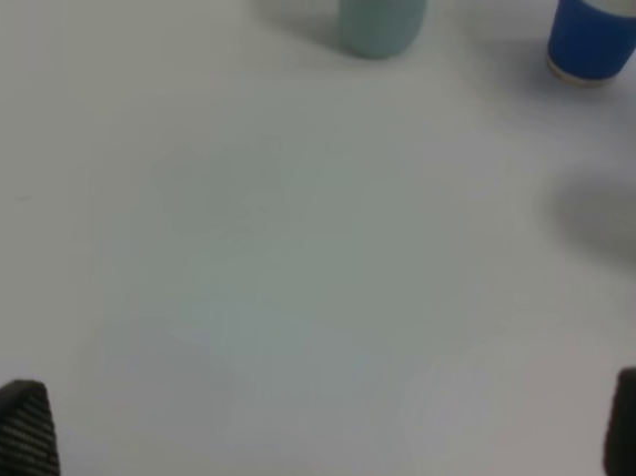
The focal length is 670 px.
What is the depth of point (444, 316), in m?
0.339
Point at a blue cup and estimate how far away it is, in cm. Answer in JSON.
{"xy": [592, 38], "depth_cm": 41.0}
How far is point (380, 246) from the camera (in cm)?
36.9
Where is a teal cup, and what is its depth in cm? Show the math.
Pixel: (380, 24)
Edge pixels: (336, 29), (420, 29)
Apparent span = 420 - 336 = 84 px
Real span: about 5.6 cm
Distance = focal length * real span / apparent span = 670 * 5.6 / 84 = 44.7 cm
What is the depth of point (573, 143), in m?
0.421
